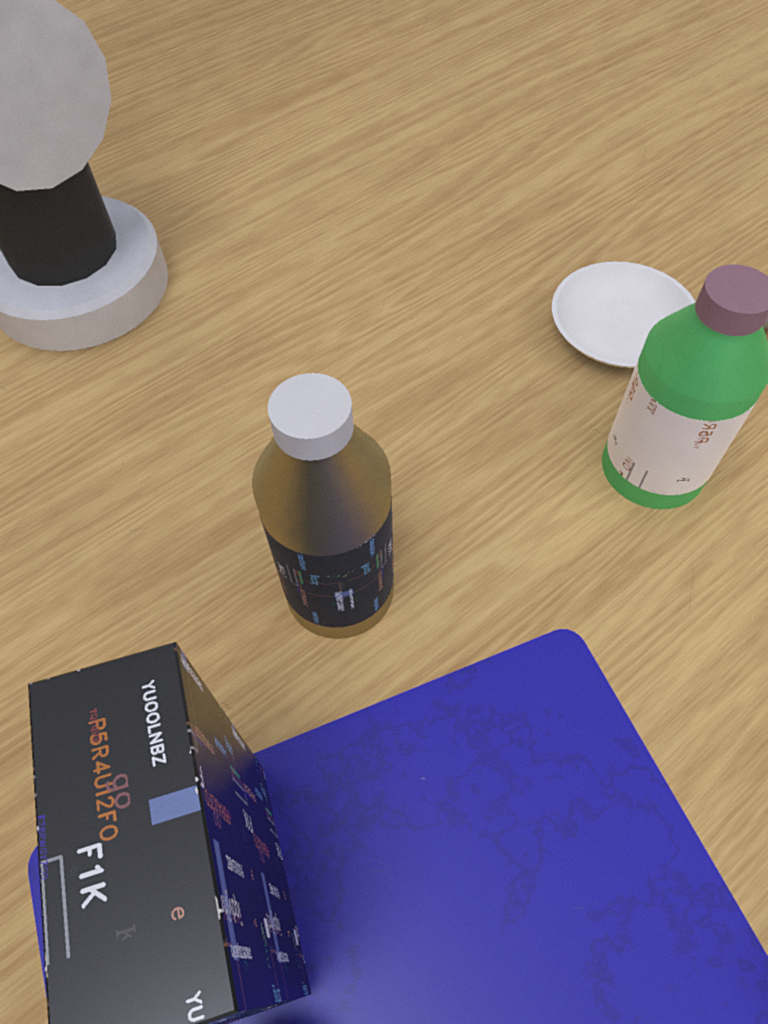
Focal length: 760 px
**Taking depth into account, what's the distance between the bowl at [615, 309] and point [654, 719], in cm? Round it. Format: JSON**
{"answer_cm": 27}

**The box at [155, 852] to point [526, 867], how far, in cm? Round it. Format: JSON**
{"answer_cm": 20}

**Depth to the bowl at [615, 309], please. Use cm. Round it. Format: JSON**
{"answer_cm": 50}

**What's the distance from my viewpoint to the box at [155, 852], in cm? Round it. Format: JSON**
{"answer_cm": 19}

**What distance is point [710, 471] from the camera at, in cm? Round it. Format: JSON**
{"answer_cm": 40}

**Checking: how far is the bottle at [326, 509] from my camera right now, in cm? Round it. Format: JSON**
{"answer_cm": 29}

